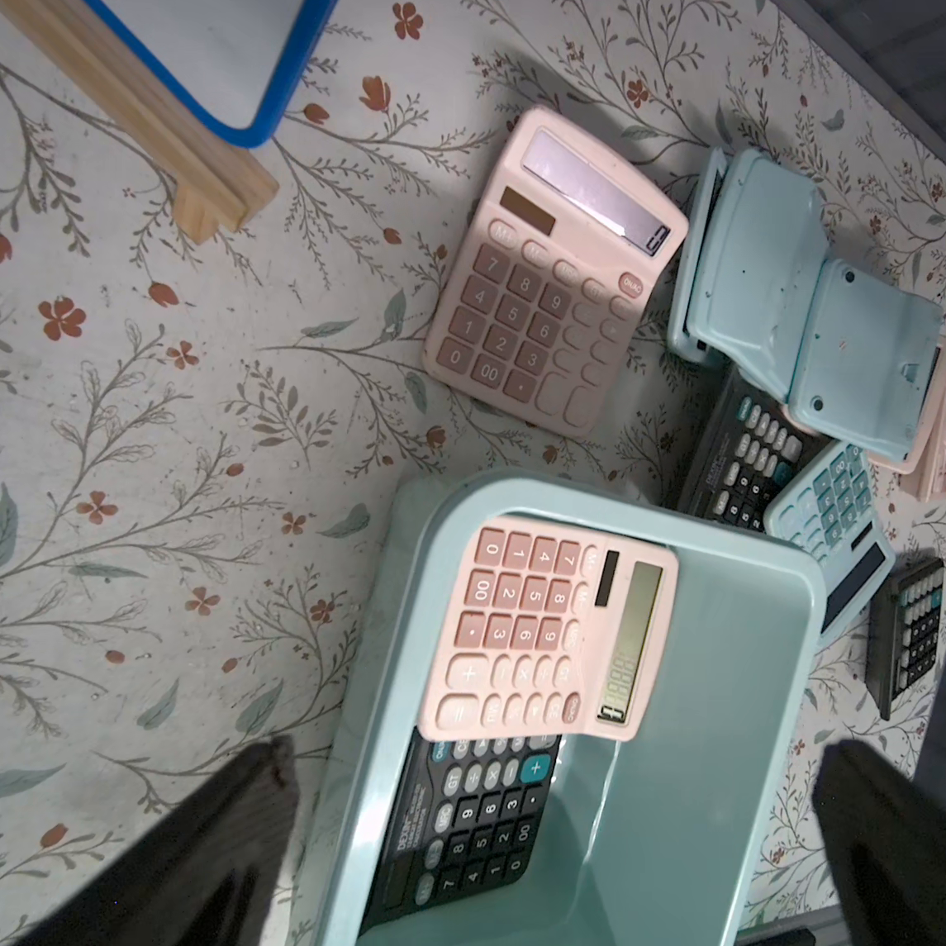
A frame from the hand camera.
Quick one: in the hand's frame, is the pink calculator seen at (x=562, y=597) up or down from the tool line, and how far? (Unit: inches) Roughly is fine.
It's 5 in down in the gripper's frame.
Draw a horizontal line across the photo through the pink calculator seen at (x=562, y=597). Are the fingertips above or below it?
The fingertips appear below the pink calculator seen at (x=562, y=597) in the photo.
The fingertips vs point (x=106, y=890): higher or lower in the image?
In the image, the fingertips appear higher than point (x=106, y=890).
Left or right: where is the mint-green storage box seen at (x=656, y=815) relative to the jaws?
I'm going with right.
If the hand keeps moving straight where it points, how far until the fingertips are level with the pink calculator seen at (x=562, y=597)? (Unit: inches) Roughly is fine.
It's 7 in.
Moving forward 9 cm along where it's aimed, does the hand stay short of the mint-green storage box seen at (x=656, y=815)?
Yes.
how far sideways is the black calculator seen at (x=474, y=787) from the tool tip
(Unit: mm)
Around 44 mm left.
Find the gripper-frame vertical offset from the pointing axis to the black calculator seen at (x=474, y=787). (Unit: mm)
Move 233 mm down.
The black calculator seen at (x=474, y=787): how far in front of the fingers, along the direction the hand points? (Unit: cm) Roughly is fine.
About 15 cm along the axis.
